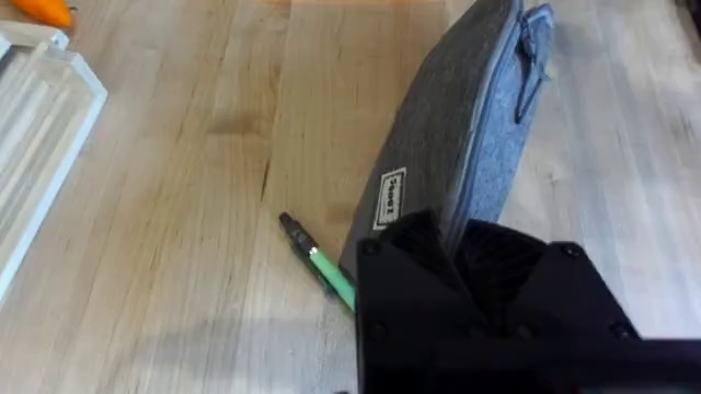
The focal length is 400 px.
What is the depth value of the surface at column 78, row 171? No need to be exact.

The depth is 27 cm.

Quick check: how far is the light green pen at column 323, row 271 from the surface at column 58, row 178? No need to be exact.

Somewhere around 19 cm.

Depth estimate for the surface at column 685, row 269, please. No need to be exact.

I'd say 28 cm.

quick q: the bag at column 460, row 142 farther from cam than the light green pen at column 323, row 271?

No.

